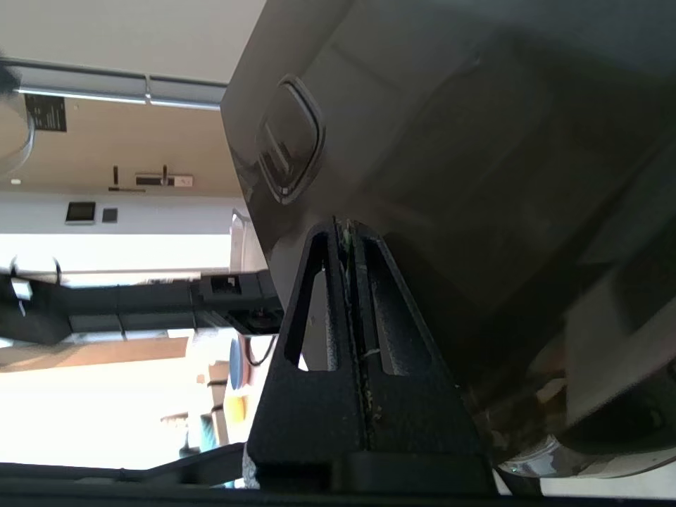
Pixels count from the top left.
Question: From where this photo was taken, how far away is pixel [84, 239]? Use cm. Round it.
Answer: about 260 cm

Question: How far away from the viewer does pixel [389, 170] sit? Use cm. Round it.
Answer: about 16 cm

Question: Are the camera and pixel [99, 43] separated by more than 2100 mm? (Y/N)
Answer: N

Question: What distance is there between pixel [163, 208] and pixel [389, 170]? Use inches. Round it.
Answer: about 118 in

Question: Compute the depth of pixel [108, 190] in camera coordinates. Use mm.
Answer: about 2863 mm

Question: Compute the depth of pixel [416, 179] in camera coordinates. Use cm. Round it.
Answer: about 15 cm

